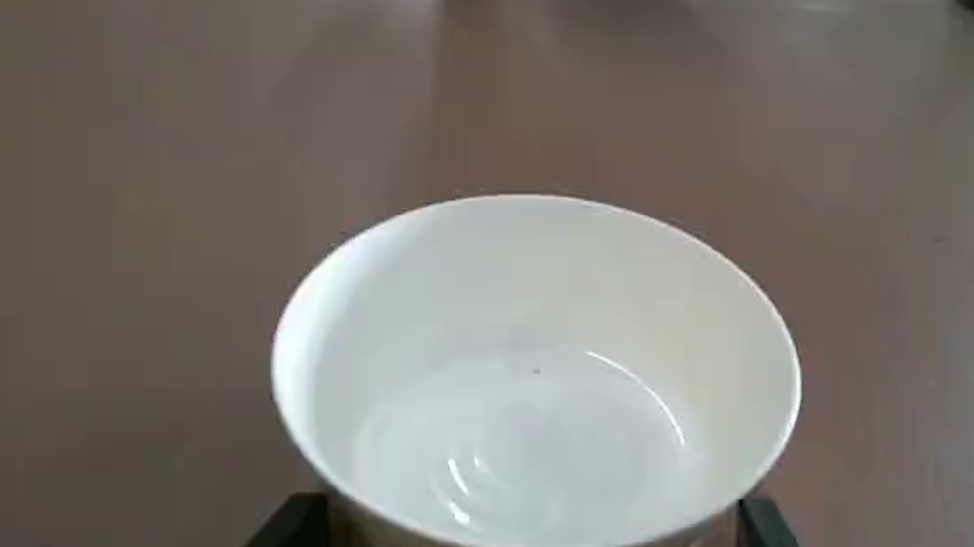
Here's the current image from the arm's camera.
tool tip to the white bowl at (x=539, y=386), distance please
roughly 0.043m
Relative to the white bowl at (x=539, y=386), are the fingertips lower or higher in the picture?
lower
